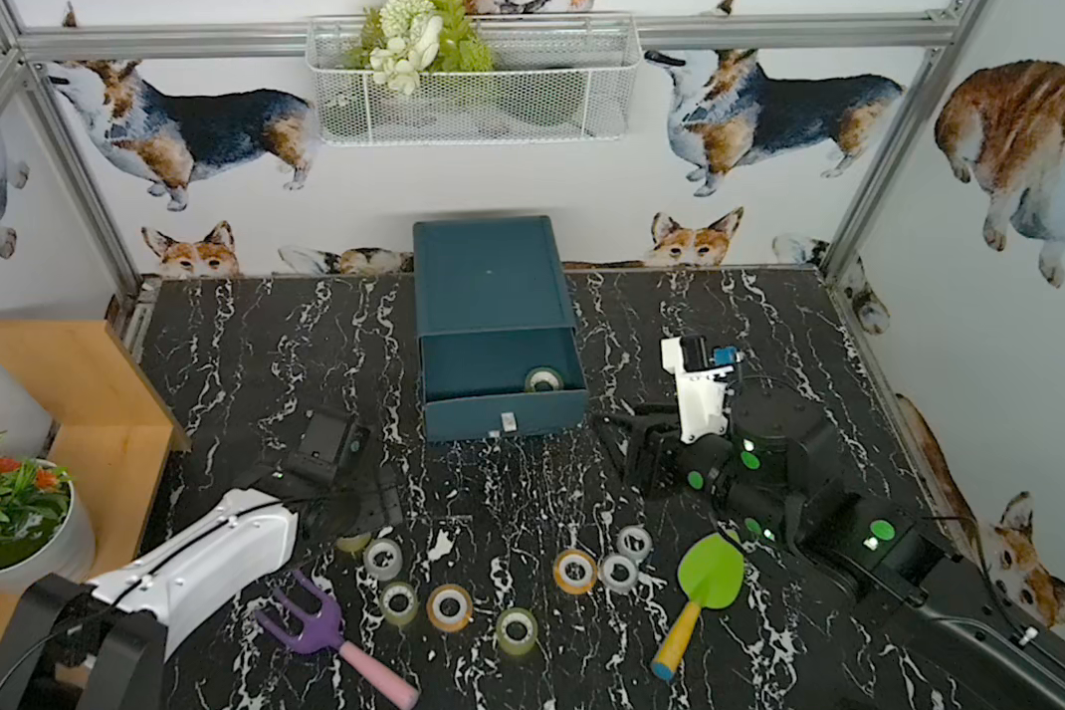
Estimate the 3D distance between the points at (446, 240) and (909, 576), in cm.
64.0
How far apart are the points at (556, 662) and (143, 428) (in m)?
0.587
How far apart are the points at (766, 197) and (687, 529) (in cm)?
55.3
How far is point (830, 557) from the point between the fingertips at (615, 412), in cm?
25.0
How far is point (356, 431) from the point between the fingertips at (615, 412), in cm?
25.6
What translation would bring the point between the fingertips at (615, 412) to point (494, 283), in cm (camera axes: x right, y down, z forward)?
-11.0, -14.2, 19.1
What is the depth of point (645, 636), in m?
0.864
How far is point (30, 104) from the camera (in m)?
0.976
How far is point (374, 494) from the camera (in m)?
0.818
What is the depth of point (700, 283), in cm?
123.2
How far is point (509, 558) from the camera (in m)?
0.928
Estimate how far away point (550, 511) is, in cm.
96.8
